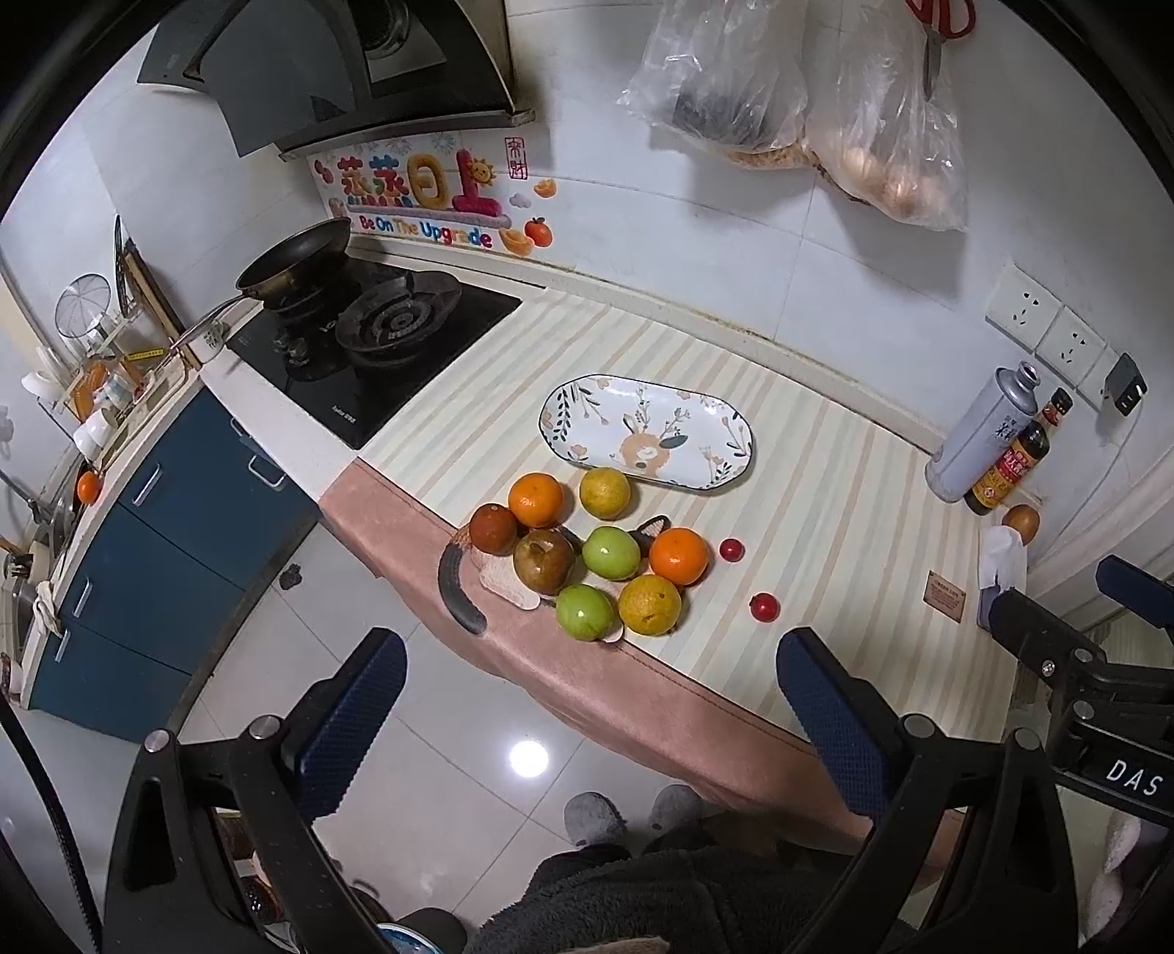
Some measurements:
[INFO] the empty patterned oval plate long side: 284 millimetres
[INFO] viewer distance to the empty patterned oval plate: 594 millimetres
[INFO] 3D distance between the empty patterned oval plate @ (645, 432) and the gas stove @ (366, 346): 502 millimetres
